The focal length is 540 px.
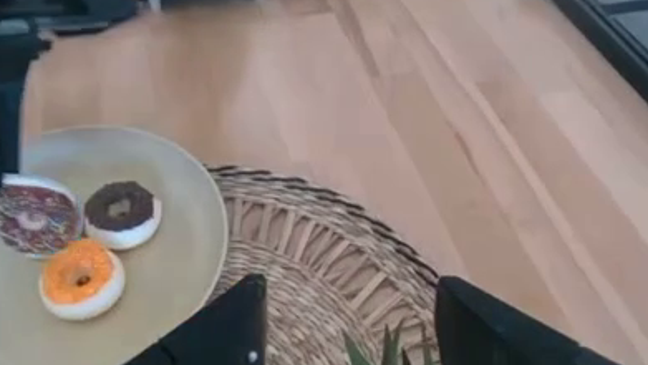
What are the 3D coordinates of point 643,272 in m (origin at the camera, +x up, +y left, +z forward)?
(-0.066, -0.231, 0.391)

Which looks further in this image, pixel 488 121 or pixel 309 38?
pixel 309 38

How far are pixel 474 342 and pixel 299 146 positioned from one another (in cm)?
36.8

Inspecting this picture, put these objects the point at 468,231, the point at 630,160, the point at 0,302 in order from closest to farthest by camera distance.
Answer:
the point at 0,302
the point at 468,231
the point at 630,160

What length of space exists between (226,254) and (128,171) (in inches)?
3.89

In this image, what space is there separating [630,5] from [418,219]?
2.31m

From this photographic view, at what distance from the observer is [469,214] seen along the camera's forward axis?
1.355ft

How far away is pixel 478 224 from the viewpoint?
1.338ft

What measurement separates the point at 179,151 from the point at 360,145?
0.488 ft

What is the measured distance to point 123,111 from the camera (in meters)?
0.46

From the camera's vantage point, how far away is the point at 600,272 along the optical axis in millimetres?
389

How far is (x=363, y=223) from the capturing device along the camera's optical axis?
0.40 metres

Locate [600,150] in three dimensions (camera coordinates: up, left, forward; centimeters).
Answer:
(2.7, -23.5, 46.8)

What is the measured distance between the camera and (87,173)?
0.40m

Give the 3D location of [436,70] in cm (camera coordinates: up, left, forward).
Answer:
(10.5, -10.6, 52.0)

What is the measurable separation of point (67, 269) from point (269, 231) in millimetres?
137

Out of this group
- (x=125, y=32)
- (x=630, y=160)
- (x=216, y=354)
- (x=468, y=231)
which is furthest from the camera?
(x=125, y=32)

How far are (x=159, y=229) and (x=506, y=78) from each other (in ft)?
1.14

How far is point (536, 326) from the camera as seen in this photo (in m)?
0.08

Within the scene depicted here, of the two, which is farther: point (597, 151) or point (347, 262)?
point (597, 151)

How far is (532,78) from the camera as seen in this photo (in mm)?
522

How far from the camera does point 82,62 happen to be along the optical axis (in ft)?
1.64

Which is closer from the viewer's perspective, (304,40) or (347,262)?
(347,262)
